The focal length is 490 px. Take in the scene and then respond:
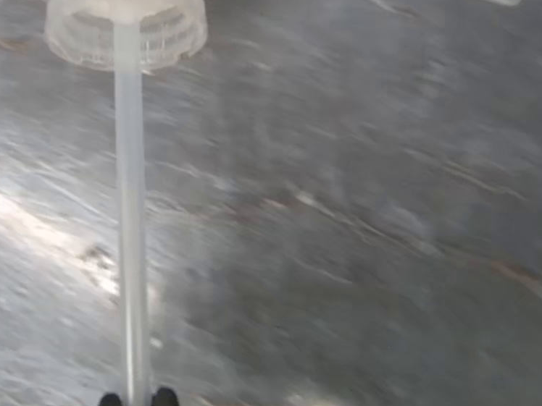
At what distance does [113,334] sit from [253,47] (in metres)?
0.079

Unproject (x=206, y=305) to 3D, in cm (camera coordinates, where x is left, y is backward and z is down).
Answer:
(1.7, -12.8, 2.4)

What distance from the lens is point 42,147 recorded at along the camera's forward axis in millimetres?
120

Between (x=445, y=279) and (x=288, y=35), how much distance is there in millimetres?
63

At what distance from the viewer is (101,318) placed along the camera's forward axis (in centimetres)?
12.9

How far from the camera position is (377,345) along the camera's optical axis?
0.428 ft

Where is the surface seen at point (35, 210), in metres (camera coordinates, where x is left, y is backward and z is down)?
(0.063, -0.123, 0.003)

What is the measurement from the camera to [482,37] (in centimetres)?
12.0

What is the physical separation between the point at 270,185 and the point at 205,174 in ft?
0.052

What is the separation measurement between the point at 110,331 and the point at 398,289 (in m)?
0.071

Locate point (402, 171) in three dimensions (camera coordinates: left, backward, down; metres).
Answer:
(-0.027, -0.124, -0.007)

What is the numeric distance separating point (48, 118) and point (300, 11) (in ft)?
0.222

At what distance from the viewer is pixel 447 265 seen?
12.8 cm

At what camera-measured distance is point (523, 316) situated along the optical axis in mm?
130

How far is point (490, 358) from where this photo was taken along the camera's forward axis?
13.1cm

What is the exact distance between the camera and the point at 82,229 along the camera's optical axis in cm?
12.4

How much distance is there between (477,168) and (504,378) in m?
0.044

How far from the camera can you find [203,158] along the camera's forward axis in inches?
4.81
